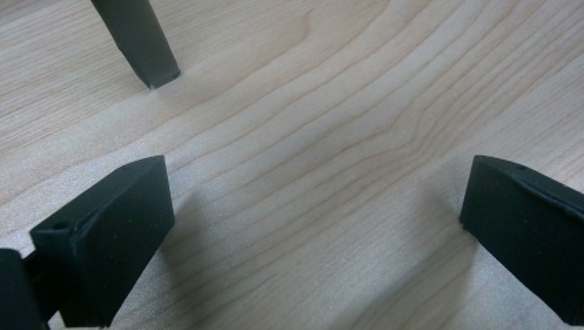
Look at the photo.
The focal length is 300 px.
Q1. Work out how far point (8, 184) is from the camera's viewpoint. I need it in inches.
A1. 4.5 in

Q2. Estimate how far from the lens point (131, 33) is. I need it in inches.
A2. 4.2 in

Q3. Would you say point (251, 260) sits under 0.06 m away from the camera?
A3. no

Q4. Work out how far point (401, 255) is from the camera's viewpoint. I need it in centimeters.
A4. 10.4 cm

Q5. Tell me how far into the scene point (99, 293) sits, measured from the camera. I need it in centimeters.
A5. 6.1 cm

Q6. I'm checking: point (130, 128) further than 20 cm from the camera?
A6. no

